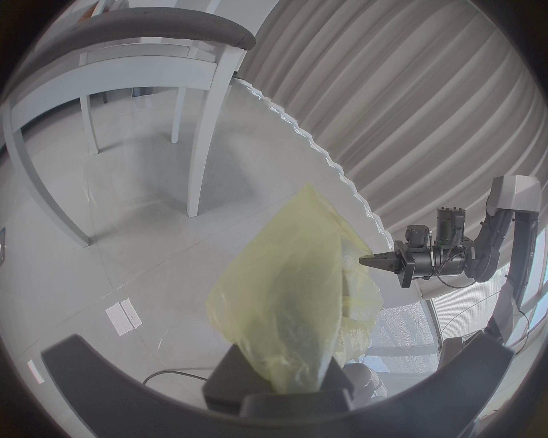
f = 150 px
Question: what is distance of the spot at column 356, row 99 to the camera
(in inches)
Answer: It's about 33.9 inches away.

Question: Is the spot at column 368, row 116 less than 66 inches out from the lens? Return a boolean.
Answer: True

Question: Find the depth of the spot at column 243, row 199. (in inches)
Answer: 22.0 inches from the camera.

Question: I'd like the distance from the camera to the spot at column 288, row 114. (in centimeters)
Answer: 128.7 centimeters or so.

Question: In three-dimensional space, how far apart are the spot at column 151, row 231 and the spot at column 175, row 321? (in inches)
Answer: I'd say 9.8 inches.

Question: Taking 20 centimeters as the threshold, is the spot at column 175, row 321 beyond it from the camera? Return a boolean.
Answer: True

